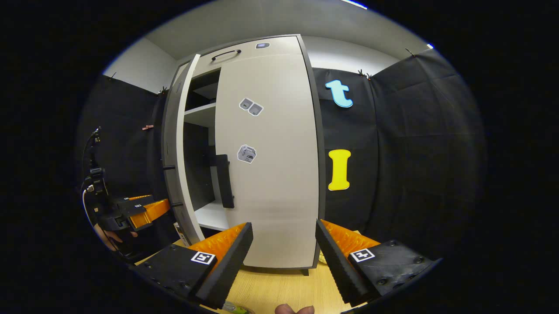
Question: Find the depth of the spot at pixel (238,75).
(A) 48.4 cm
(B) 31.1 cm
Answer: B

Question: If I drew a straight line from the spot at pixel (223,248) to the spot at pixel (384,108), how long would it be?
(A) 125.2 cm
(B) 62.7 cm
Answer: A

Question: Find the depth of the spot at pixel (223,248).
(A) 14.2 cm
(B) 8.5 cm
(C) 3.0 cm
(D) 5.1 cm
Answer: B

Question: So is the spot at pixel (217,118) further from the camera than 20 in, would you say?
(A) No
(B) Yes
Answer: A

